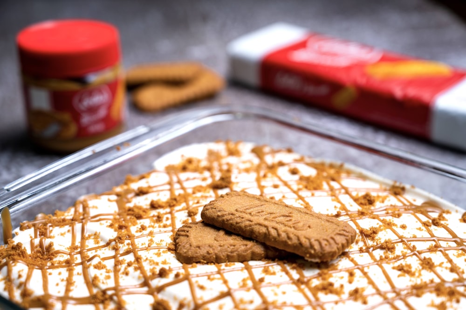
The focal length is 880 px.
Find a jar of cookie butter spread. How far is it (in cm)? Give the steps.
Location: (71, 83)
Endpoints: (66, 19), (77, 149)
Span in the image = sqrt((77 - 66)**2 + (149 - 19)**2) = 130 px
Actual span ~ 9.0 cm
Distance = focal length * actual span / span in the image = 880 * 9.0 / 130 = 60.9 cm
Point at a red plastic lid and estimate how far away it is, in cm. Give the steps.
Location: (67, 47)
Endpoints: (19, 51), (119, 44)
Span in the image = sqrt((119 - 19)**2 + (51 - 44)**2) = 100 px
Actual span ~ 6.8 cm
Distance = focal length * actual span / span in the image = 880 * 6.8 / 100 = 59.8 cm
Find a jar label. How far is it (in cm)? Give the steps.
Location: (74, 110)
Endpoints: (28, 115), (122, 106)
Span in the image = sqrt((122 - 28)**2 + (115 - 106)**2) = 94 px
Actual span ~ 6.6 cm
Distance = focal length * actual span / span in the image = 880 * 6.6 / 94 = 61.8 cm
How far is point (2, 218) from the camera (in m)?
0.51
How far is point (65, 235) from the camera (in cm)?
50.9
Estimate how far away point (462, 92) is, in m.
0.63
